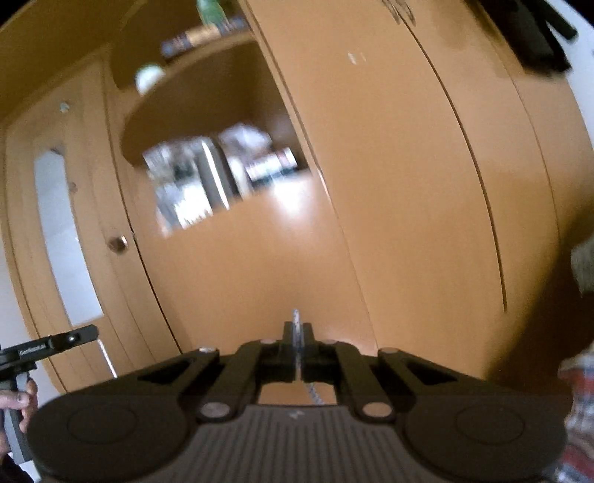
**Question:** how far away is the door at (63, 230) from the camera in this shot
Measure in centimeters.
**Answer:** 87.1 centimeters.

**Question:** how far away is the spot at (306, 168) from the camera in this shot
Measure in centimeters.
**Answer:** 52.0 centimeters.

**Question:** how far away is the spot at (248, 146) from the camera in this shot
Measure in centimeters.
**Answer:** 75.8 centimeters.

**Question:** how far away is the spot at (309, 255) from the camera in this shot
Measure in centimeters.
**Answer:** 52.9 centimeters.

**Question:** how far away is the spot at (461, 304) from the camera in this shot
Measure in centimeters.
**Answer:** 58.0 centimeters.

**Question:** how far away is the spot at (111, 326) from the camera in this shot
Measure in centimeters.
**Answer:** 93.5 centimeters.

